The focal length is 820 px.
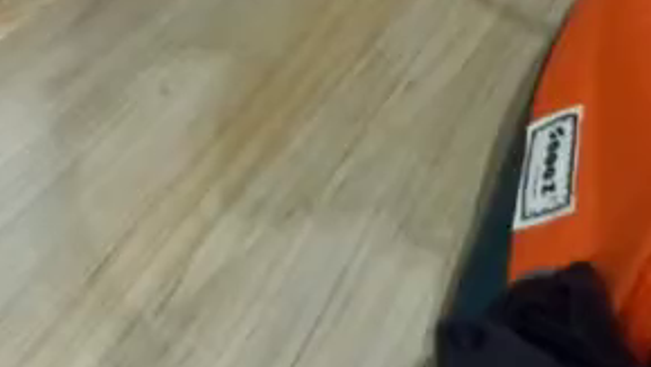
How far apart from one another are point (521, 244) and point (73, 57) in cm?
15.4

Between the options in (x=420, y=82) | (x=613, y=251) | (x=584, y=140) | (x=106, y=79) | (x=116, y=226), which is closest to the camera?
(x=613, y=251)

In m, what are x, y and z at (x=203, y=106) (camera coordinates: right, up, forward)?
(-0.038, 0.024, 0.272)

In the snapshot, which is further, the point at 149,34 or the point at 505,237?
the point at 149,34

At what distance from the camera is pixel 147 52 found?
0.280m

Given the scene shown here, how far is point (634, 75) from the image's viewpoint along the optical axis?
0.702 feet

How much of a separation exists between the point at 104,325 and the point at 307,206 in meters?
0.069

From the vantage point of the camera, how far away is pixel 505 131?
28.7 cm

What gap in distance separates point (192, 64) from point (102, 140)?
4.1cm

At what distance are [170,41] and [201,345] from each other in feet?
0.352

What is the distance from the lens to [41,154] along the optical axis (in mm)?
255

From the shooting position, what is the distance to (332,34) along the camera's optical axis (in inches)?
11.71

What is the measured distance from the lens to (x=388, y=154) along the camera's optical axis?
10.81 inches

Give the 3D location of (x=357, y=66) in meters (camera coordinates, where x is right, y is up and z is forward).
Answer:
(0.012, 0.041, 0.291)

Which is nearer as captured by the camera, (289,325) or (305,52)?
(289,325)

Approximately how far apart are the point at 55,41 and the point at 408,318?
14.3 centimetres

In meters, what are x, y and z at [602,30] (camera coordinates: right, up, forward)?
(0.079, 0.044, 0.230)

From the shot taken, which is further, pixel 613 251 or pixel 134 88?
pixel 134 88

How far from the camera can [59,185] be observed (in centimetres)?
25.0

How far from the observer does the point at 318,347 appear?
0.236 meters

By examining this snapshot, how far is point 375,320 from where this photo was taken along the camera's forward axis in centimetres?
24.2

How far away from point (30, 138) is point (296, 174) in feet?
0.259

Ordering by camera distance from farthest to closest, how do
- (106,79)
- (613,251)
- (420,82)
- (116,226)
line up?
1. (420,82)
2. (106,79)
3. (116,226)
4. (613,251)
